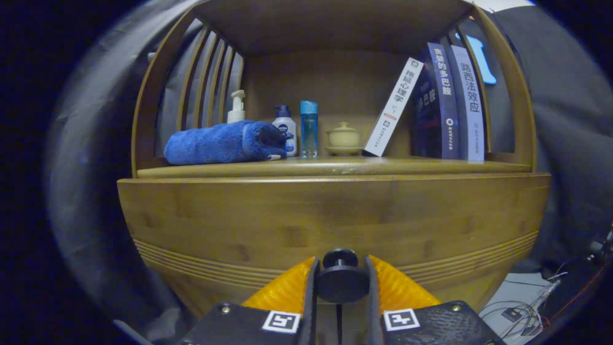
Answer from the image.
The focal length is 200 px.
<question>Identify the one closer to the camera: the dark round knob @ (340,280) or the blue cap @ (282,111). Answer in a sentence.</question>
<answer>The dark round knob is in front.</answer>
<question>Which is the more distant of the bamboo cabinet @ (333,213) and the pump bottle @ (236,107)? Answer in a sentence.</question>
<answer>It's the pump bottle.</answer>
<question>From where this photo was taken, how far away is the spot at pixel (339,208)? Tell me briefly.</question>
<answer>15.9 centimeters.</answer>
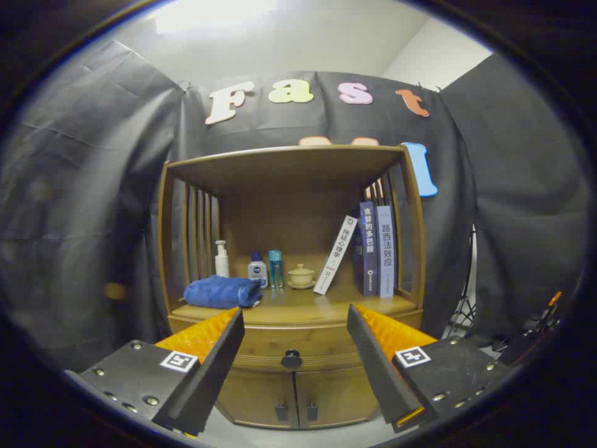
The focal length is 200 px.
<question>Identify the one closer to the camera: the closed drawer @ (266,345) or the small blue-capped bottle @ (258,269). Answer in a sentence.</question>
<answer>The closed drawer is in front.</answer>
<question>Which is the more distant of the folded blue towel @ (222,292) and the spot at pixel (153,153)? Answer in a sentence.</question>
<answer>It's the spot at pixel (153,153).</answer>
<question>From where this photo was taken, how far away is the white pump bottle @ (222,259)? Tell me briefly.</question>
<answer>60.2 centimeters.</answer>
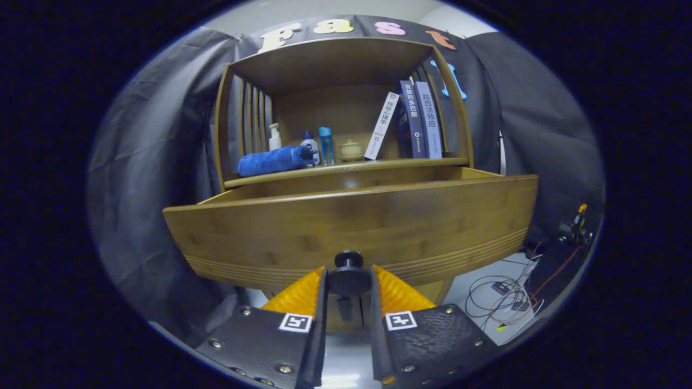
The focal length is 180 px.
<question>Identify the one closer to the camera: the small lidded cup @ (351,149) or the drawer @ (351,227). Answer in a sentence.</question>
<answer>The drawer is in front.</answer>
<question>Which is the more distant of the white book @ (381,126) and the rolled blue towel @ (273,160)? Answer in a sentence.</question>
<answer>It's the white book.</answer>
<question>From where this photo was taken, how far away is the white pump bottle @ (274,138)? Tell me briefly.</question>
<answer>52.5 centimeters.</answer>
